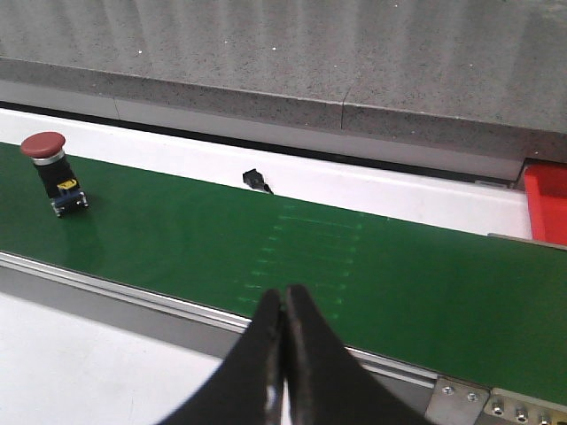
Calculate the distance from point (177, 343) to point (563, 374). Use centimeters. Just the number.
29.8
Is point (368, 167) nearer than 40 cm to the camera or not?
No
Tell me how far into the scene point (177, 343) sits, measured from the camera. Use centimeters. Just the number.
39.3
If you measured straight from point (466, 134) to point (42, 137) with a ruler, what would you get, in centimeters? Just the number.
44.5
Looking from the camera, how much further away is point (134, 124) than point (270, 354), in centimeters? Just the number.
60.8
